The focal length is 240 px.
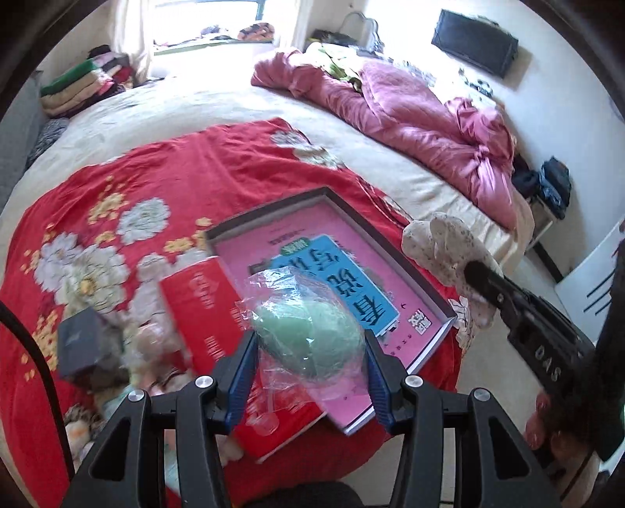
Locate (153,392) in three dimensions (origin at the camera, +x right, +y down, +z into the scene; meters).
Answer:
(-0.153, 0.116, 0.176)

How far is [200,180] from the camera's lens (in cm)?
40.8

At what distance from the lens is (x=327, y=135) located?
0.61m

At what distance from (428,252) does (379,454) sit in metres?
0.79

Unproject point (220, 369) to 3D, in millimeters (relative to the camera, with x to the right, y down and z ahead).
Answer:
(-36, 38, 85)

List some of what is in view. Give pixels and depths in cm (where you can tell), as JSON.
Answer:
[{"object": "red floral blanket", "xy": [156, 176], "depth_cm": 40.2}, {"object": "cloth", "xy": [441, 246], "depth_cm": 15.6}, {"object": "pink box lid", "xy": [324, 235], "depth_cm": 37.1}, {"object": "clear plastic bag", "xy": [309, 336]}, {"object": "pink quilt", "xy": [422, 121], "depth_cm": 62.0}, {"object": "red book", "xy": [207, 313], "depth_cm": 18.8}]

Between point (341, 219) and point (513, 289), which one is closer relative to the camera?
point (513, 289)

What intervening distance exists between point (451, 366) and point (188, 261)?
408mm

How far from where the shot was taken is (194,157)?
450 mm

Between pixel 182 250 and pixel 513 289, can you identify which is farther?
pixel 182 250

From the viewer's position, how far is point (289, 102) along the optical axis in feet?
2.46

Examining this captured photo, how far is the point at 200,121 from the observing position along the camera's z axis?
575 mm

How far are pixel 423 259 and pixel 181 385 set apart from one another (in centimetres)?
24.9

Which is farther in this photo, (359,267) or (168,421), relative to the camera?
(359,267)

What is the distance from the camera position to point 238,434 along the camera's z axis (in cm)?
14.2

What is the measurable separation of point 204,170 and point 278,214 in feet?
0.70

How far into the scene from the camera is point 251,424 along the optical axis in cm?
14.7

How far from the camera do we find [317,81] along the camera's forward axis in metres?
0.72
